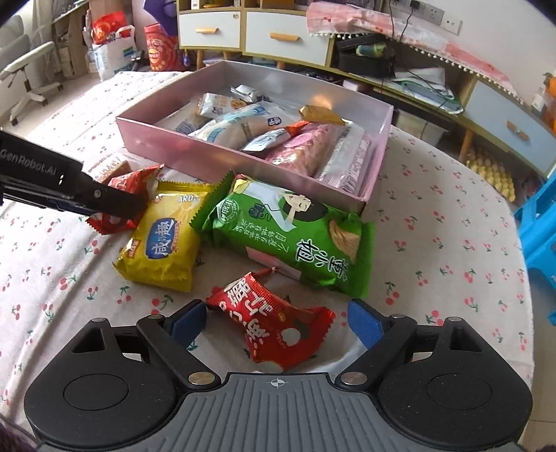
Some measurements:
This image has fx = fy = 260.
**Tell me which of the pink box seen at <215, 153> and the yellow pack seen at <163, 236> is more distant from the lens.**
Between the pink box seen at <215, 153> and the yellow pack seen at <163, 236>, the one lying at greater depth is the pink box.

**Distance of the spot at <395, 408> from the lens?**
The z-distance from the camera to the spot at <395, 408> is 0.043 m.

**Estimate the distance from the camera to the green bag seen at <288, 233>.**
The z-distance from the camera to the green bag seen at <288, 233> is 0.148 m.

**Need the closer of the spot at <254, 124> and the spot at <141, 70> to the camera.**
Depth-wise, of the spot at <254, 124> and the spot at <141, 70>, the nearer is the spot at <254, 124>.

**Work out how far the spot at <422, 336> is from the camera's viewpoint.**
From where the picture was taken, the spot at <422, 336> is about 0.076 m away.

**How far off is the spot at <377, 142> from whoever took this picture?**
From the viewpoint of this photo, the spot at <377, 142> is 0.270 m away.

